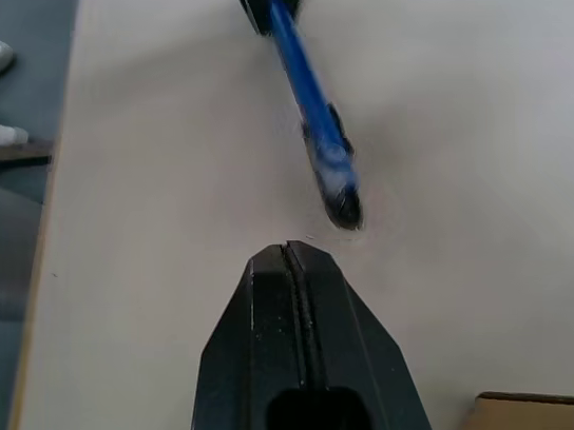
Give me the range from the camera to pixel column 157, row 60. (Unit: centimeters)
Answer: Pixel column 157, row 60 sits about 15.3cm away.
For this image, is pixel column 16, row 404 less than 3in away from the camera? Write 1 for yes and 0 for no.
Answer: 0
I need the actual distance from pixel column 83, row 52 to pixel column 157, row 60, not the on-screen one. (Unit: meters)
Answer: About 0.029m, straight-line.
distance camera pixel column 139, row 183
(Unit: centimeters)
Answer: It's 13.3cm away.
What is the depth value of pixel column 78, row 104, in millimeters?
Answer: I'd say 144mm.
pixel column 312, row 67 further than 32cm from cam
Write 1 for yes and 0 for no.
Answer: 0
